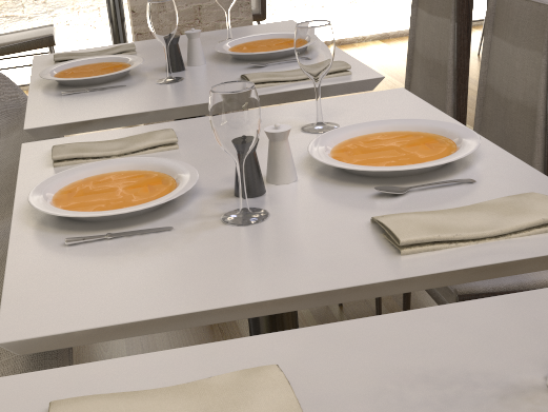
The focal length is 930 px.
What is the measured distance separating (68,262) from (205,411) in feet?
1.76

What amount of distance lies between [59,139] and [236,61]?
0.79 metres

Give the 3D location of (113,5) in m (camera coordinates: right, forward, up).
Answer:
(-0.95, 5.47, 1.19)

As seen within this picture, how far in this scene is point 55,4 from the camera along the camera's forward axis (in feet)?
19.9

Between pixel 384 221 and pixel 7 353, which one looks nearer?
pixel 384 221

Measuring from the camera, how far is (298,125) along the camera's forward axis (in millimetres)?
2094

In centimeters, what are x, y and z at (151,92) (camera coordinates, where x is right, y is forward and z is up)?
(-33, 253, 31)

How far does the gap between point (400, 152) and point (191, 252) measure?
0.52 m

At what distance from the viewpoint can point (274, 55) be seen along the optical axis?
276 cm

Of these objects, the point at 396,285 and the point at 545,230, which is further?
the point at 545,230

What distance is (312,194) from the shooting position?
1.68 metres

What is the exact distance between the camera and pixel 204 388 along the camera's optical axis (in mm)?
1079

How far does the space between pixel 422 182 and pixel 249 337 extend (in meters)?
0.60

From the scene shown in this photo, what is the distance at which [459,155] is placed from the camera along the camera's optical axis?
171cm

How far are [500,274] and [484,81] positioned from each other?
1.46 metres

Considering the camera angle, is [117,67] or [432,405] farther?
[117,67]

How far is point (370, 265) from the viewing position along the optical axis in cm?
138

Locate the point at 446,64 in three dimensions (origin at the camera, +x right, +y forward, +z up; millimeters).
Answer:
(539, 3018, 445)

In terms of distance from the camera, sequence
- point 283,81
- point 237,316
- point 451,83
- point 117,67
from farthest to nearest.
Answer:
point 451,83, point 117,67, point 283,81, point 237,316

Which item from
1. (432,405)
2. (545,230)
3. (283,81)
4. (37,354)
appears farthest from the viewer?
(283,81)

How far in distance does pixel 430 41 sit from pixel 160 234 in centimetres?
179

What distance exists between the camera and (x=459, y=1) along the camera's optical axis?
2897 millimetres

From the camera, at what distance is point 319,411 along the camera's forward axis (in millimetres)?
1039
